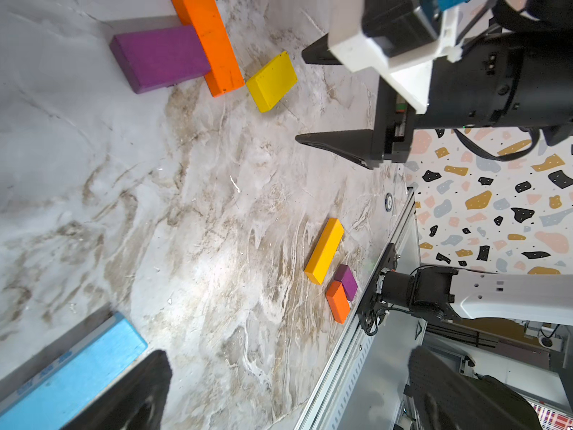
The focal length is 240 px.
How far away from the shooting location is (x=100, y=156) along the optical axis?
156 mm

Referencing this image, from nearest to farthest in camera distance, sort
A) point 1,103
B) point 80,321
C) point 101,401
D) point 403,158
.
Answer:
point 101,401 < point 1,103 < point 80,321 < point 403,158

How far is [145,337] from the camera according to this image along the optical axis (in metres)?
0.18

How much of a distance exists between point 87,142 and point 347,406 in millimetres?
522

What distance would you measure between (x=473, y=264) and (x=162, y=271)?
0.85 m

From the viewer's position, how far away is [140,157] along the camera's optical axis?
0.17 m

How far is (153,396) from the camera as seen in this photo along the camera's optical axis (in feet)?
0.27

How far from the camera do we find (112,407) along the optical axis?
66 mm

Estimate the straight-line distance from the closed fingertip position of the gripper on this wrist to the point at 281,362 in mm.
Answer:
232

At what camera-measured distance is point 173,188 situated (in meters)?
0.19

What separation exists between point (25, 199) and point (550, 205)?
0.85 m

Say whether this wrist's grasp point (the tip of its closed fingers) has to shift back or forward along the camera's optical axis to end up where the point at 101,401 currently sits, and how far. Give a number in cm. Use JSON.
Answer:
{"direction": "back", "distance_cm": 2.5}

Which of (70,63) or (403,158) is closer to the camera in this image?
(70,63)

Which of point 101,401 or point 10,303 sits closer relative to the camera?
point 101,401

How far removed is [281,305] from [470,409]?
241 millimetres

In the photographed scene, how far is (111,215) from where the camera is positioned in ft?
0.53

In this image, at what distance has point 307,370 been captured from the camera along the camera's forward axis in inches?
13.19

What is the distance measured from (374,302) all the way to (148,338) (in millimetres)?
417

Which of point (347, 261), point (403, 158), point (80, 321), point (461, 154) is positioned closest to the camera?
point (80, 321)

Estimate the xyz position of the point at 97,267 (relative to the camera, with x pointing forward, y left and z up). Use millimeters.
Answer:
(156, 121, -32)

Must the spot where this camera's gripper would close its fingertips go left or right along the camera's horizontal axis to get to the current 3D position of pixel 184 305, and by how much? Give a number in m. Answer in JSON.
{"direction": "left", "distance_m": 0.086}

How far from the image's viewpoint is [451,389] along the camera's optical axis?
6.8 centimetres

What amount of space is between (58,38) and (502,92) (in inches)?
10.95

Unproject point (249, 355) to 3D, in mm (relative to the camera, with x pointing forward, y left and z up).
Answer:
(254, 40, -141)

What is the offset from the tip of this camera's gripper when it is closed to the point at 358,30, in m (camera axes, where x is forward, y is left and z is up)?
(0.017, -0.031, 0.131)

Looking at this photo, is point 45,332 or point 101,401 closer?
point 101,401

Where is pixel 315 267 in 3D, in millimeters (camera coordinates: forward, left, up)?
(314, -38, -65)
